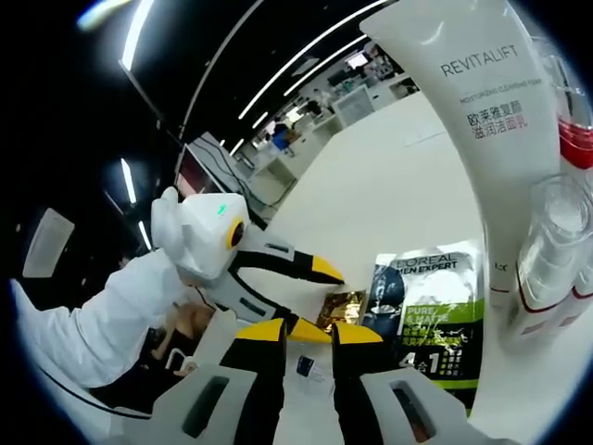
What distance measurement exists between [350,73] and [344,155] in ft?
14.048

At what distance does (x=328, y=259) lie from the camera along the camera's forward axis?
0.292 meters

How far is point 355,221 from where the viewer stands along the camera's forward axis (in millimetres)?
312

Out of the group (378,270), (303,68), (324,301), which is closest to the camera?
(378,270)

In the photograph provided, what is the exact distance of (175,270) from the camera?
0.547ft

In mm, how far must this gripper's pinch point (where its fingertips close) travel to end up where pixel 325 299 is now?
111

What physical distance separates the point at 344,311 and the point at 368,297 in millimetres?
32

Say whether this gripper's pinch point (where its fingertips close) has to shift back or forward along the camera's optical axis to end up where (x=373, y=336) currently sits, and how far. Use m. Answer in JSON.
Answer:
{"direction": "back", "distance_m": 0.046}

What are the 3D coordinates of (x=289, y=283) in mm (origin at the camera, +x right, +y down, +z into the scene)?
(-31, 87, 316)

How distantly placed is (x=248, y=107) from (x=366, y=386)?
17.077ft

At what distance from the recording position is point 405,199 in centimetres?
25.9

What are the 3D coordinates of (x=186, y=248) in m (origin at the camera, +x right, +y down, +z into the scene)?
(-0.093, 0.014, 0.129)

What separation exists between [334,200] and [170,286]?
34.8 centimetres

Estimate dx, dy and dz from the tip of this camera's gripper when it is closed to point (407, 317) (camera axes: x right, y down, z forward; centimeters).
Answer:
(7.5, 2.1, 1.6)

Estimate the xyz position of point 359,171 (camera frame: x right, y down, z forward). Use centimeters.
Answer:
(12.2, -14.0, 43.7)

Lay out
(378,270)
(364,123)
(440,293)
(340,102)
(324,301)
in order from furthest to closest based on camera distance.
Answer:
(340,102), (364,123), (324,301), (378,270), (440,293)

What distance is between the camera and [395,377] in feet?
0.155

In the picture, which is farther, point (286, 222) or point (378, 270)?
point (286, 222)

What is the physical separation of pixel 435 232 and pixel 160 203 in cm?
26.1

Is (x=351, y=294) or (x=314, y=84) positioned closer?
(x=351, y=294)

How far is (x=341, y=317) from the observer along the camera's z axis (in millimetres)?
198

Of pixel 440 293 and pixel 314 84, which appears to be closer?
pixel 440 293

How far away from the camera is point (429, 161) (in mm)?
273

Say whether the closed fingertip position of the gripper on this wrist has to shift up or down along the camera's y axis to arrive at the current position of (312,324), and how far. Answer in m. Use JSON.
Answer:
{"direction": "down", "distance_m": 0.035}

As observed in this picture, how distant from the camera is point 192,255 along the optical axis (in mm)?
132

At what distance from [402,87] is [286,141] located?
1.949 m

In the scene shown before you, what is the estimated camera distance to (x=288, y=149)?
2828 mm
